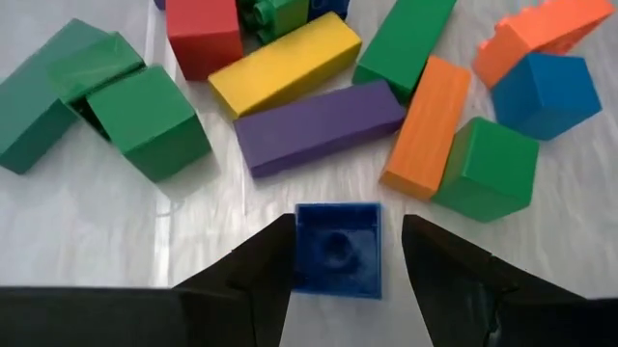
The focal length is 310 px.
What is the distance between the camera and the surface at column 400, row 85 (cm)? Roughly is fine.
15 cm
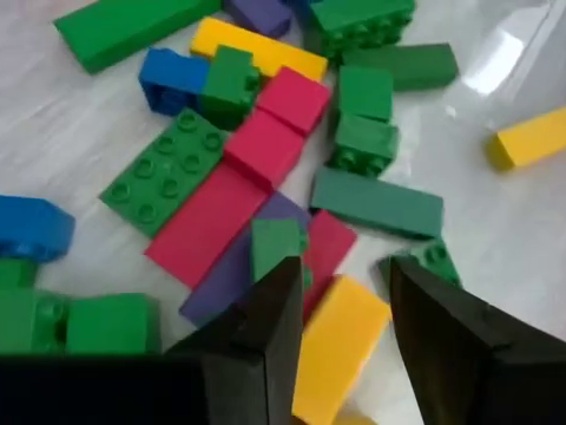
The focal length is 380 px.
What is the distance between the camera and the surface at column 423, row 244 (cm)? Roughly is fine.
20 cm
